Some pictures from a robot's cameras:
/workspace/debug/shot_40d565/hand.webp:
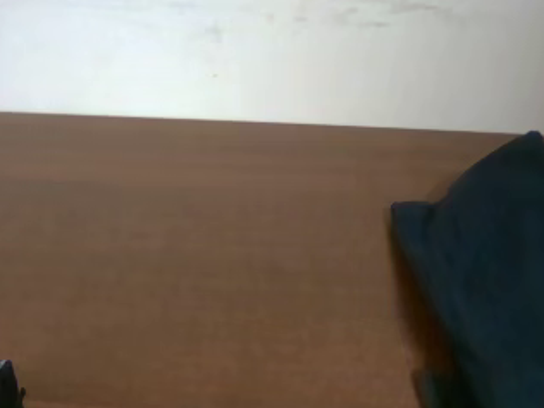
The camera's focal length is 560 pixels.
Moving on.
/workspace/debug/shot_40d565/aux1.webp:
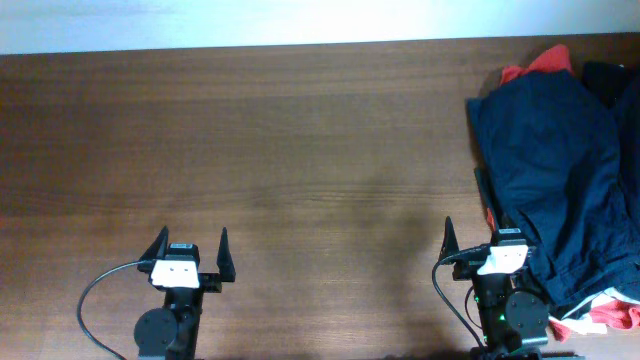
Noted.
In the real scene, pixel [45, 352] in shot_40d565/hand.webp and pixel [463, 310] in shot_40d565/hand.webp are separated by 25.0 centimetres, point to point.
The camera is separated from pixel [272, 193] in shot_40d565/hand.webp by 49.4 centimetres.
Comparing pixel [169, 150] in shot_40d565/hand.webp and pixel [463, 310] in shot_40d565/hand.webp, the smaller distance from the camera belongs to pixel [463, 310] in shot_40d565/hand.webp.
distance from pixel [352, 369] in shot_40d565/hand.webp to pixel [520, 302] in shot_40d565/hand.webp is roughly 11.3 centimetres
